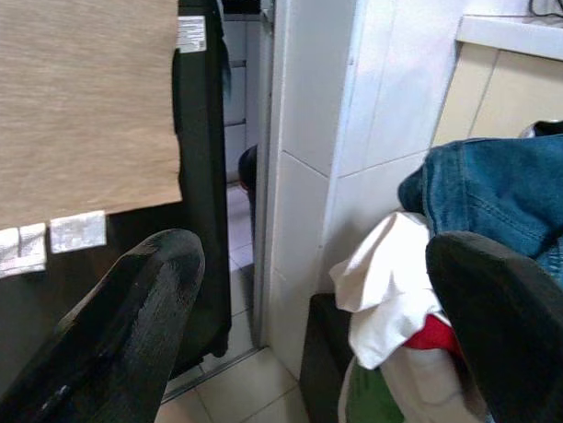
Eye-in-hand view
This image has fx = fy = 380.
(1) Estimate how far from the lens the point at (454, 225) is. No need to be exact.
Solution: 32 cm
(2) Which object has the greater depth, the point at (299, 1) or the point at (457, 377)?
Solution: The point at (299, 1)
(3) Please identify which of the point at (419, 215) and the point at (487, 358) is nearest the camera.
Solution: The point at (487, 358)
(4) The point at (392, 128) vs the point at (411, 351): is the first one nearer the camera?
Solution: No
